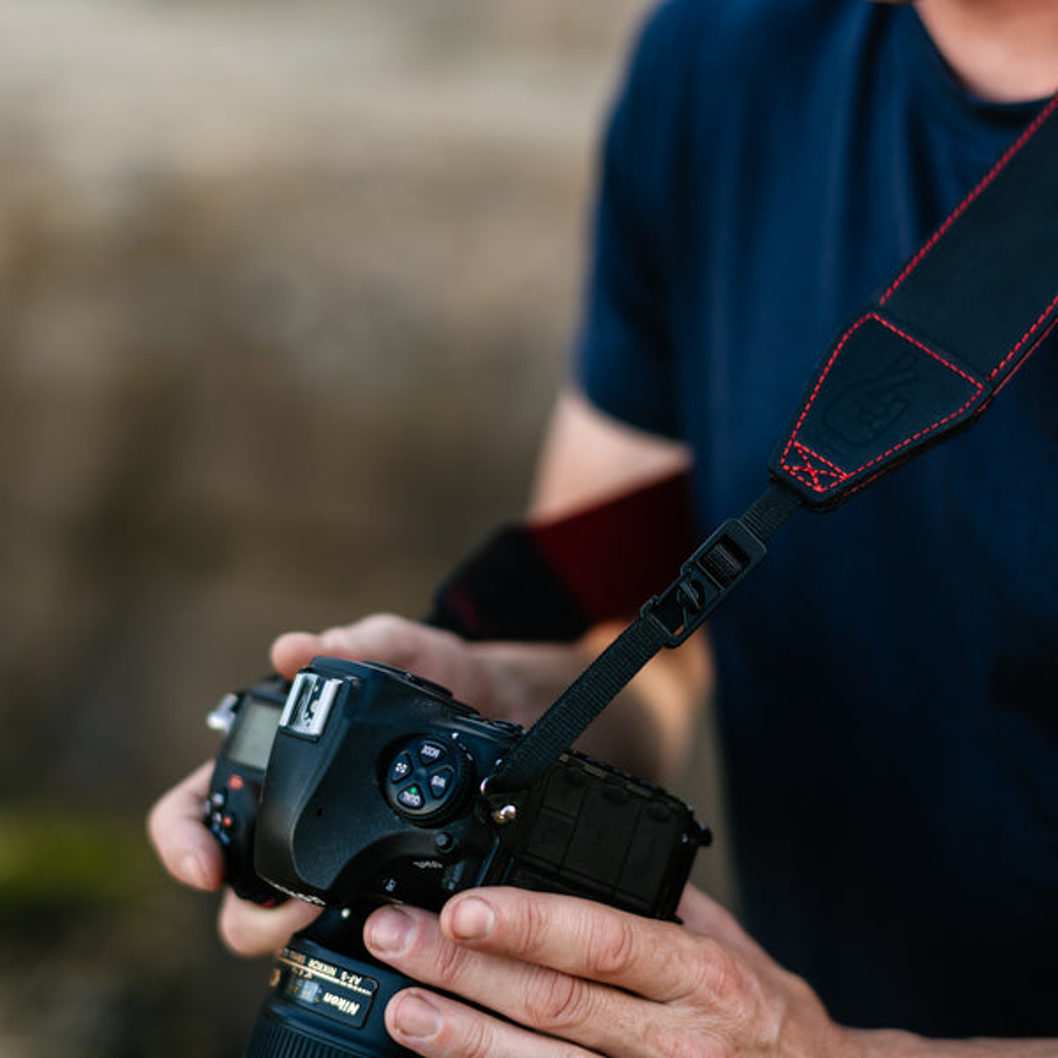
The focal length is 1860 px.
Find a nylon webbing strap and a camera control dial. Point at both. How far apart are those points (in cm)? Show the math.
Nylon webbing strap: pixel (648, 637), depth ~ 52.0 cm
Camera control dial: pixel (427, 780), depth ~ 53.0 cm
Gap in the image plane ~ 7.5 cm
Depth gap = 53.0 - 52.0 = 1.0 cm
Distance = sqrt(gap in the image plane**2 + depth gap**2) = sqrt(7.5**2 + 1.0**2) = 7.6 cm
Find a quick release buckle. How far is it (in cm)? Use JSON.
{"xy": [706, 581], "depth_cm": 52.3}
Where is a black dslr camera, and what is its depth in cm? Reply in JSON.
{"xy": [408, 834], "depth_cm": 53.4}
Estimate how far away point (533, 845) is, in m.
0.54
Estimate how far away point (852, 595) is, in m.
0.65
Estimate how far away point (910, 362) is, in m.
0.55
